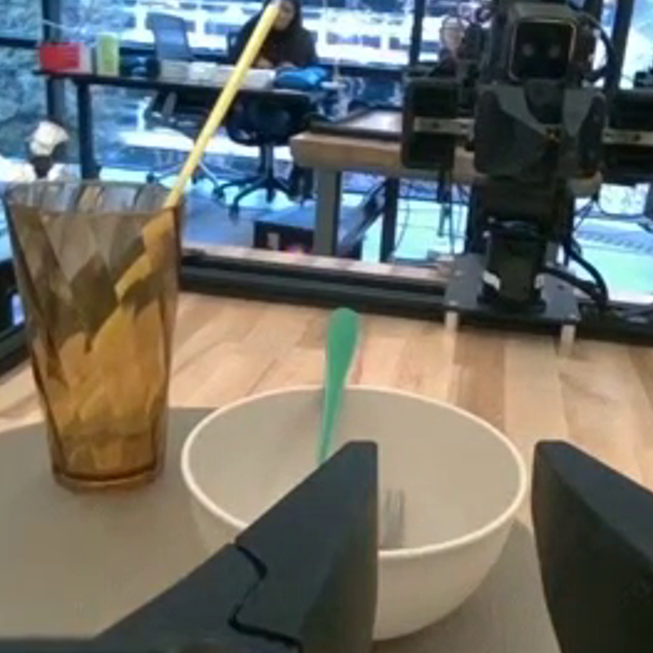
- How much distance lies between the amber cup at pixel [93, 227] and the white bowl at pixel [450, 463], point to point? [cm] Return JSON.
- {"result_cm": 21.0}
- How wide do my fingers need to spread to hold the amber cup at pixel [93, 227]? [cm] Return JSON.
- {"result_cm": 7.1}
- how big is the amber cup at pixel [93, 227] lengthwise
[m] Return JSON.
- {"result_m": 0.167}
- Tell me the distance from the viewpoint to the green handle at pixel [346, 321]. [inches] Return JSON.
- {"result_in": 17.5}
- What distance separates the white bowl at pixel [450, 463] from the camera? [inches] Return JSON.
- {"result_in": 15.9}
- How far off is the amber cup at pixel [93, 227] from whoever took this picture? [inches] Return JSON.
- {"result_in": 15.3}
